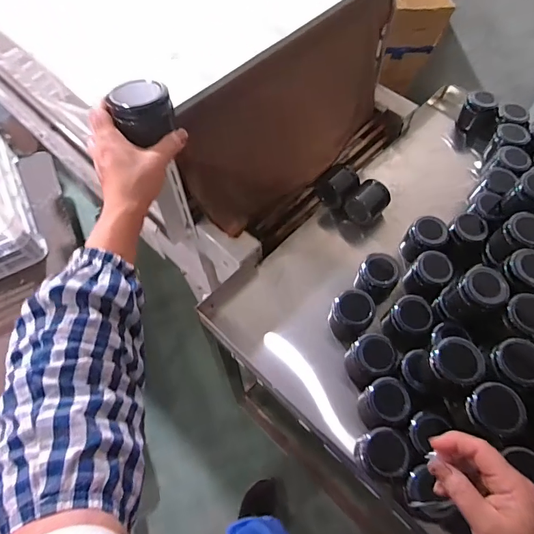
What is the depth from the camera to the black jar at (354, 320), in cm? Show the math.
Edge pixels: (331, 331), (370, 297)
Real size parallel to the image plane ≈ 8.5 cm
Size in the image = sqrt((370 - 331)^2 + (331 - 297)^2) = 52 px
Focal length ≈ 390 px
Distance = focal length * real size / size in the image = 390 * 8.5 / 52 = 63.8 cm
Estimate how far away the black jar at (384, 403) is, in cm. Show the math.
Edge pixels: (357, 405), (411, 405)
Real size parallel to the image plane ≈ 8.1 cm
Size in the image = 411 - 357 = 54 px
Distance = focal length * real size / size in the image = 390 * 8.1 / 54 = 58.5 cm
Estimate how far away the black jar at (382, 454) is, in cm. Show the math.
Edge pixels: (354, 454), (410, 454)
Real size parallel to the image plane ≈ 7.9 cm
Size in the image = 410 - 354 = 56 px
Distance = focal length * real size / size in the image = 390 * 7.9 / 56 = 55.0 cm
